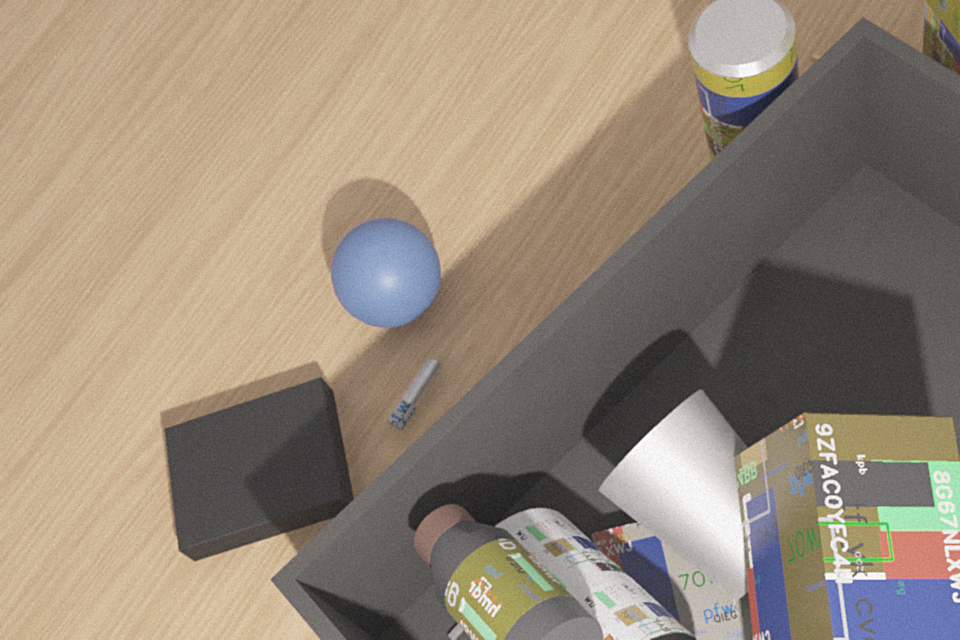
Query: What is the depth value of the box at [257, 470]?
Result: roughly 76.1 centimeters
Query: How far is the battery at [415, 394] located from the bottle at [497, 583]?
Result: roughly 20.8 centimeters
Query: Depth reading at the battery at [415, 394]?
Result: roughly 77.2 centimeters
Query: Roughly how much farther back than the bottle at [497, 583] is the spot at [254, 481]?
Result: roughly 17.7 centimeters
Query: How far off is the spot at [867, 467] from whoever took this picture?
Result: roughly 55.8 centimeters
